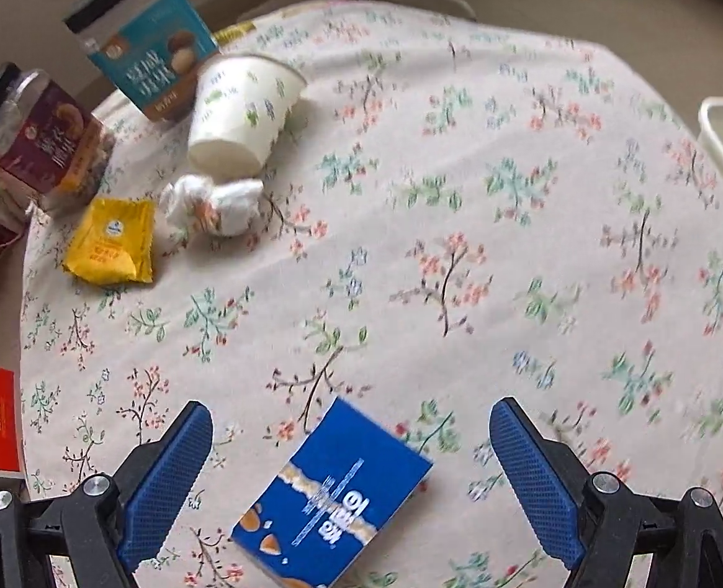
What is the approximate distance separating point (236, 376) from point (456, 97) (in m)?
0.238

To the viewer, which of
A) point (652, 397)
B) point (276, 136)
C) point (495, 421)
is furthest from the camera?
point (276, 136)

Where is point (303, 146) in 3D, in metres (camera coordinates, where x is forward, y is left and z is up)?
(0.259, 0.041, 0.107)

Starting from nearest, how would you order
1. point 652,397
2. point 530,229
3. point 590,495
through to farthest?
1. point 590,495
2. point 652,397
3. point 530,229

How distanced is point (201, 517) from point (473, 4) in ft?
3.359

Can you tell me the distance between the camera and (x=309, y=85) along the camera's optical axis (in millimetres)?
274

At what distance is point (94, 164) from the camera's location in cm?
30.6

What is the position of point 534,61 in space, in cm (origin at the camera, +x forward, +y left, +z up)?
(24.1, -13.8, 18.6)

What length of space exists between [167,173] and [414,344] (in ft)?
0.811

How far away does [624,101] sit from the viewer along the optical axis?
8.30 inches

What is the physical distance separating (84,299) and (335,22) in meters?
0.351

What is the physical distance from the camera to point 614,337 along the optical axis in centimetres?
16.7

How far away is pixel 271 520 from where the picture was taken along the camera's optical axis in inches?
6.19

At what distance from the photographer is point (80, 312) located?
0.261m

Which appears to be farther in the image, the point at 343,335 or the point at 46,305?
the point at 46,305

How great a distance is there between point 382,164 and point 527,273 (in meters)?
0.113

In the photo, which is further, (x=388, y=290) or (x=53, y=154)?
(x=53, y=154)

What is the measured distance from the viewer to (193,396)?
208 mm

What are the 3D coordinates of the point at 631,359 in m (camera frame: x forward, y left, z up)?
(0.161, -0.141, -0.033)

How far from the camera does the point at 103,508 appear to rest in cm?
5.8

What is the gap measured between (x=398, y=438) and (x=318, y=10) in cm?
40.4

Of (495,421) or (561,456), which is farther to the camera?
(495,421)

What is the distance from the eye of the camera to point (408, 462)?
0.514 ft
